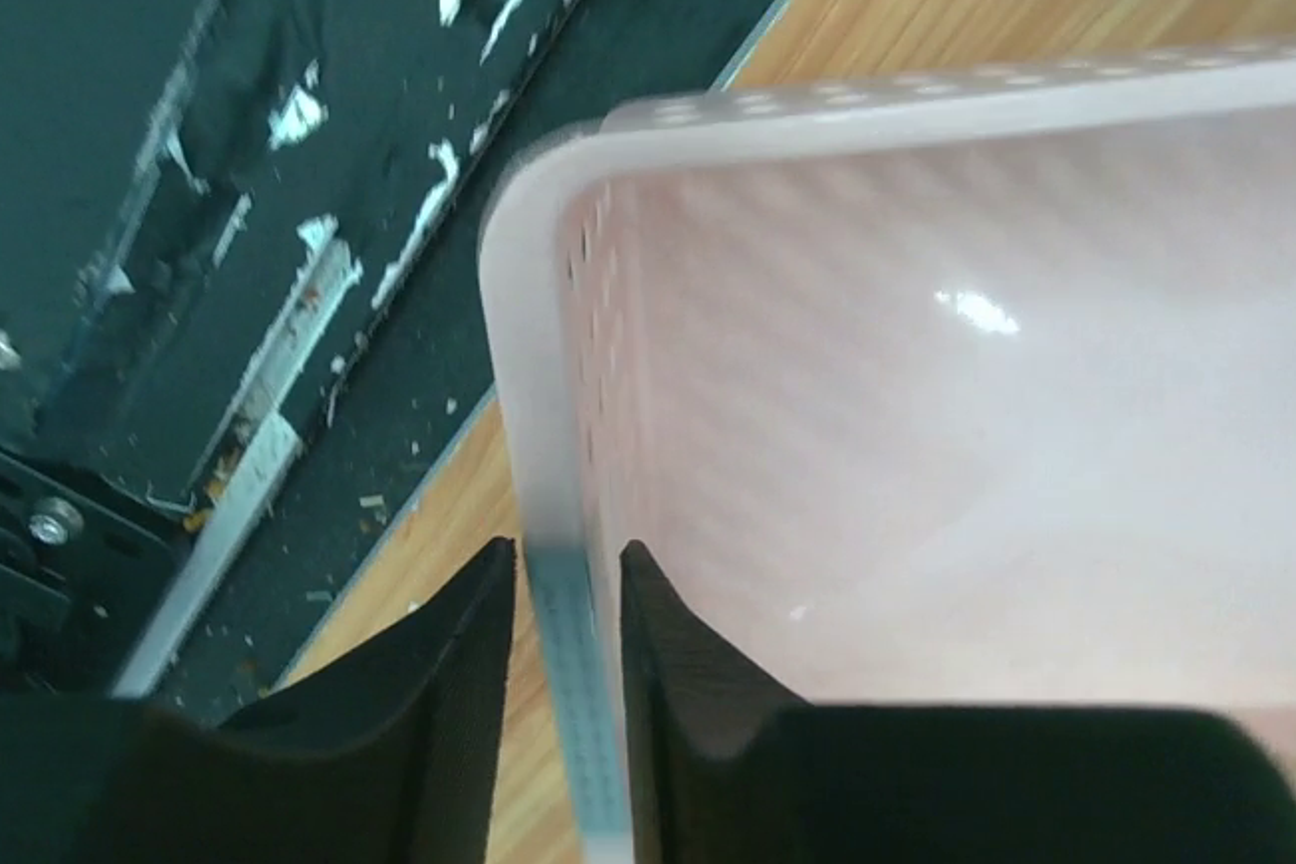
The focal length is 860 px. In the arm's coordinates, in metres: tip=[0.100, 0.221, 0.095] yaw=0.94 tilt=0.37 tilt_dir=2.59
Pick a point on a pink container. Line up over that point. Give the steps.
Pink container: at (974, 341)
Spot straight below the gripper: (565, 557)
Gap right in the image ≈ 0.096 m
Gap up in the image ≈ 0.012 m
Image right, in the arm's axes = (cos(yaw), sin(yaw)) = (cos(0.94), sin(0.94)) = (0.590, 0.808)
Image up, in the arm's axes = (-sin(yaw), cos(yaw)) = (-0.808, 0.590)
Move = gap right × image right + gap up × image up = 0.096 × (0.590, 0.808) + 0.012 × (-0.808, 0.590) = (0.047, 0.085) m
Target = tip + move = (0.100, 0.221) + (0.047, 0.085) = (0.147, 0.306) m
Distance to move = √(0.047² + 0.085²) = 0.097 m
Already lined up (within 0.02 m)? 0.097 ≥ 0.02, so no
